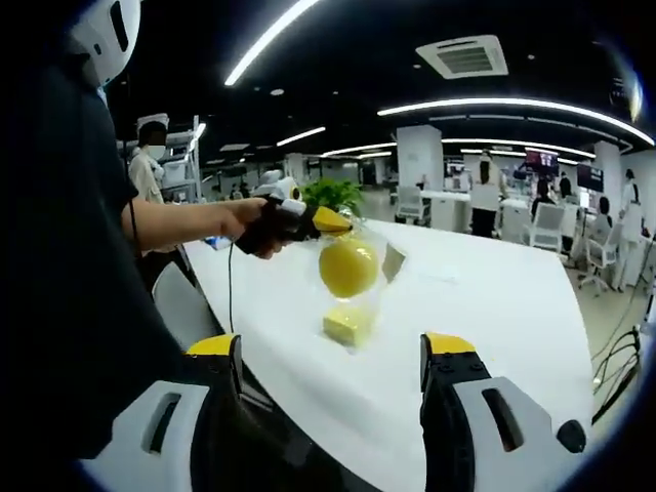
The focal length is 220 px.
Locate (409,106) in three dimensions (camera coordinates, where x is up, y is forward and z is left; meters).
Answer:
(2.681, 3.433, -1.562)

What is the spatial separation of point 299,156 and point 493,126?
214.85 inches

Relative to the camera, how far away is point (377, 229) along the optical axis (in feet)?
4.161

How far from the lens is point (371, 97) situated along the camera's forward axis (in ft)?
11.286

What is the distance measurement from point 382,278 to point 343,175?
563.9 cm

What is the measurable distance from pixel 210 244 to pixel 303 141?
192.18 inches

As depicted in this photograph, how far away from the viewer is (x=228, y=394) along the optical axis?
5.7cm

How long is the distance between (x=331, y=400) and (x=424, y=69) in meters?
3.670

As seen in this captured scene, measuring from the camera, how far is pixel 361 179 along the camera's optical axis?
5.656 meters

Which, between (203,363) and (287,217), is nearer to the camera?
(203,363)

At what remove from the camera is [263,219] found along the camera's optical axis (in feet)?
1.066

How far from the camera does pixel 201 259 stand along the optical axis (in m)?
0.959

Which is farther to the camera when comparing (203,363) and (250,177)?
(250,177)

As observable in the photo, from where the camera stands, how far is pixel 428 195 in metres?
3.120

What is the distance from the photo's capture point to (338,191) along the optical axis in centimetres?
99.7

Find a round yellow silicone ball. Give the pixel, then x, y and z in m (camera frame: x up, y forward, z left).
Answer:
[347, 267], at (-0.030, 0.267, -0.022)

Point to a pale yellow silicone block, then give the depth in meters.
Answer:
(347, 324), 0.402 meters

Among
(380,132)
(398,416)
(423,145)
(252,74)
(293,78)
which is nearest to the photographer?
(398,416)

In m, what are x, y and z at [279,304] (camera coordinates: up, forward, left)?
(-0.170, 0.563, 0.138)
